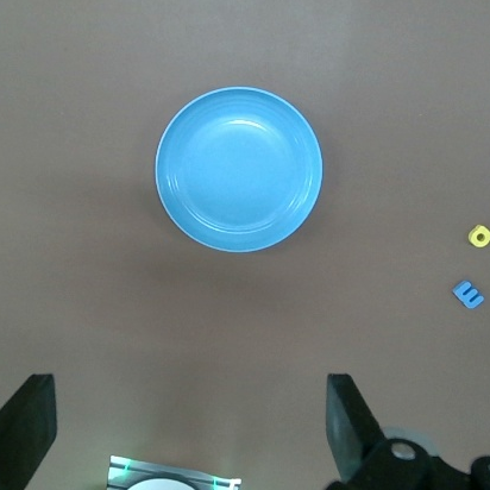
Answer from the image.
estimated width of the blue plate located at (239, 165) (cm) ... 20
